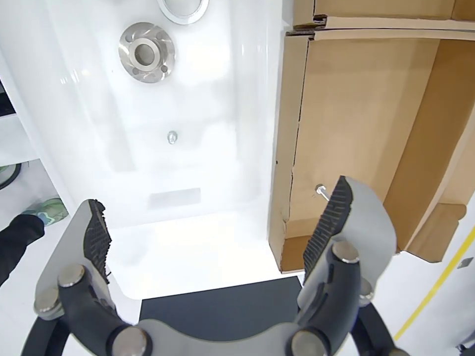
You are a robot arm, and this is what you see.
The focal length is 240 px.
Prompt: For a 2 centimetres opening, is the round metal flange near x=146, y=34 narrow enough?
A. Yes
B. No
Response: B

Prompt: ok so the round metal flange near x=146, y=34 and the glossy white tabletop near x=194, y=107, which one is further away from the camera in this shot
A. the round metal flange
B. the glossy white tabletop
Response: B

